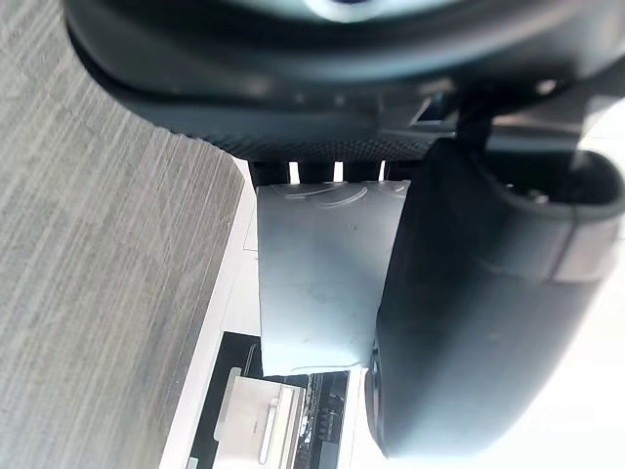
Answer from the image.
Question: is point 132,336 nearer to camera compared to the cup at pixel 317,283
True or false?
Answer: false

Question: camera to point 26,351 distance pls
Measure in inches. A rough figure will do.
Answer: 29 inches

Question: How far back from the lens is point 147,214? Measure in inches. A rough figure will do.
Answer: 42 inches

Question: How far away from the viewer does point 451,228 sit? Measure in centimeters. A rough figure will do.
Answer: 5 centimeters

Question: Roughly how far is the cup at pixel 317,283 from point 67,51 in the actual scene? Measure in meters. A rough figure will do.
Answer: 1.06 meters

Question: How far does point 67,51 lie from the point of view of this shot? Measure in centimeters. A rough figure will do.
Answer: 73 centimeters

